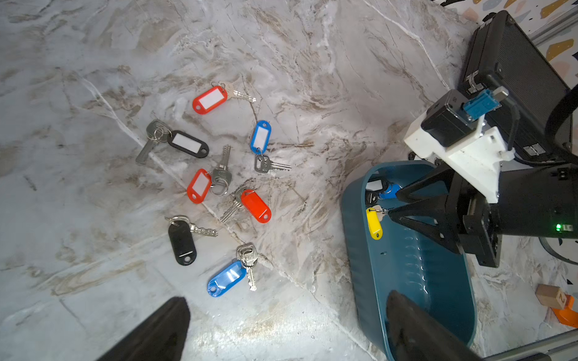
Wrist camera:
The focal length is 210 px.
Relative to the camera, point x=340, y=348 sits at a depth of 10.8 inches.
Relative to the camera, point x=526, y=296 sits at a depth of 16.8 inches.
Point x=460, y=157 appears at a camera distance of 7.1 inches.
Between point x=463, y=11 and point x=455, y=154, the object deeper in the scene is point x=463, y=11.
